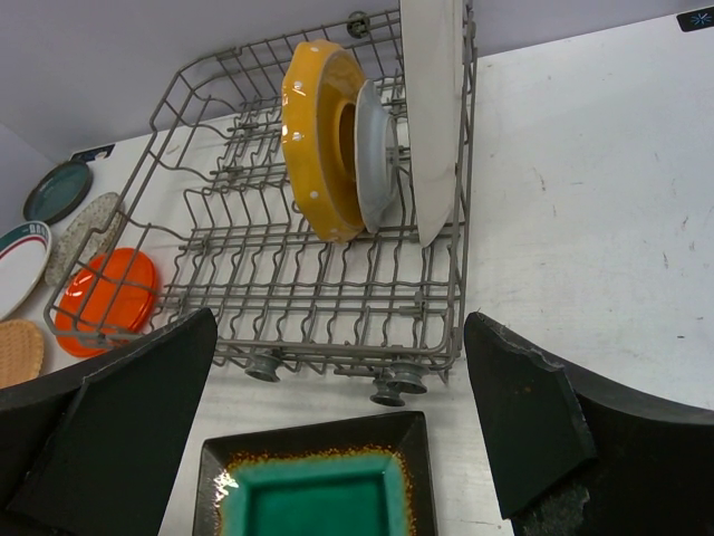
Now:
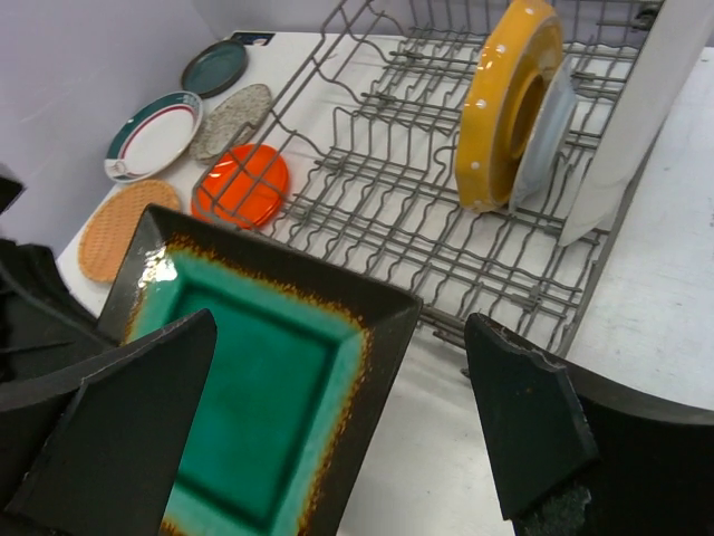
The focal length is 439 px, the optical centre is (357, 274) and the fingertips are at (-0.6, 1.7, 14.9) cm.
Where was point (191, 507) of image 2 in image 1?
out of view
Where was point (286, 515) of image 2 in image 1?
out of view
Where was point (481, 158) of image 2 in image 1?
[317, 186]
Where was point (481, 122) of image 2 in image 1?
[304, 153]
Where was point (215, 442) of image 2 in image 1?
out of view
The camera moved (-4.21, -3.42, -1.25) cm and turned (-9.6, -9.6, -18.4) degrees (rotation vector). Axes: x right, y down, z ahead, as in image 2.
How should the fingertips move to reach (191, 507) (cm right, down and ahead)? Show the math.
In image 1: out of view, so can't triangulate
Estimated depth ≈ 26.2 cm
Right of the camera ≈ -10.1 cm
Down from the camera ≈ 14.1 cm
From the fingertips = (right, down, depth) - fingertips = (-10.1, 14.1, 26.2) - (-0.6, 1.7, 14.9) = (-9.5, 12.4, 11.3) cm
Between the fingers? no
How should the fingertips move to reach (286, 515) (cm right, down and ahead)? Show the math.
In image 1: out of view, so can't triangulate
Estimated depth ≈ 24.7 cm
Right of the camera ≈ -4.1 cm
Down from the camera ≈ 13.7 cm
From the fingertips = (right, down, depth) - fingertips = (-4.1, 13.7, 24.7) - (-0.6, 1.7, 14.9) = (-3.5, 12.0, 9.8) cm
Between the fingers? no
